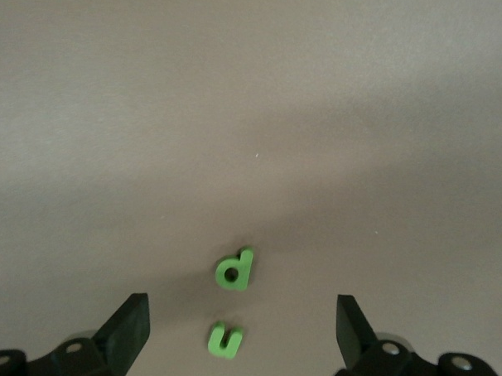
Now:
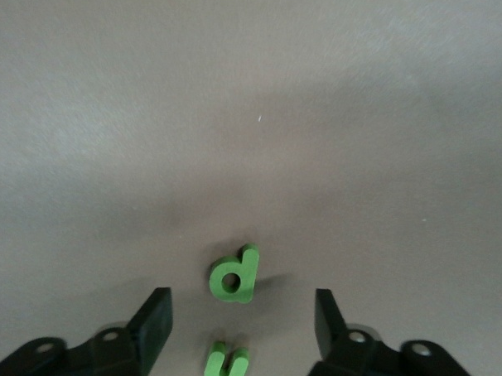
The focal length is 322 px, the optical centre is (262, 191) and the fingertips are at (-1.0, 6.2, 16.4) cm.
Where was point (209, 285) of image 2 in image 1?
[215, 275]
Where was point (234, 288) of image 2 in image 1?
[233, 278]
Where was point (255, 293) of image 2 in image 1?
[249, 283]
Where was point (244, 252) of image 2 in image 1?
[242, 252]
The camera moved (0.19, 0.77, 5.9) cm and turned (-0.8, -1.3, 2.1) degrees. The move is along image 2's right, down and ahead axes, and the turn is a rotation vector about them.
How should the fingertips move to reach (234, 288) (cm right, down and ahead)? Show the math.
In image 1: (233, 278)
Lens distortion: small
Corrected for the turn = (233, 278) rotated by (0.8, 1.3, -2.1) degrees = (244, 274)
Parallax in y = 274 − 288 = -14 px
Pixels from centre = 274 − 191 = 83 px
Depth = (focal length × move down − pixels from centre × move ahead) ÷ parallax = (322 × 0.77 − 83 × 5.9) ÷ (-14) = (247.94 − 489.7) ÷ (-14) = -241.76 ÷ (-14) = 17.3 cm
Right of the camera = (x − centre x) × depth ÷ focal length = (234 − 262) × 17.3 ÷ 322 = -1.5 cm
Down from the camera = (y − centre y) × depth ÷ focal length = (288 − 191) × 17.3 ÷ 322 = 5.2 cm
Offset = (right, down, depth) − fingertips = (-1.5, 5.2, 17.3) − (-1.0, 6.2, 16.4) = (-0.5, -1.0, 0.9) cm
Between the fingers? maybe
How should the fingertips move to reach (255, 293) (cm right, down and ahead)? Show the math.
In image 1: (249, 283)
Lens distortion: small
Corrected for the turn = (249, 283) rotated by (0.8, 1.3, -2.1) degrees = (260, 278)
Parallax in y = 278 − 293 = -15 px
Pixels from centre = 278 − 191 = 87 px
Depth = (focal length × move down − pixels from centre × move ahead) ÷ parallax = (322 × 0.77 − 87 × 5.9) ÷ (-15) = (247.94 − 513.3) ÷ (-15) = -265.36 ÷ (-15) = 17.7 cm
Right of the camera = (x − centre x) × depth ÷ focal length = (255 − 262) × 17.7 ÷ 322 = -0.4 cm
Down from the camera = (y − centre y) × depth ÷ focal length = (293 − 191) × 17.7 ÷ 322 = 5.6 cm
Offset = (right, down, depth) − fingertips = (-0.4, 5.6, 17.7) − (-1.0, 6.2, 16.4) = (0.6, -0.6, 1.3) cm
Between the fingers? maybe
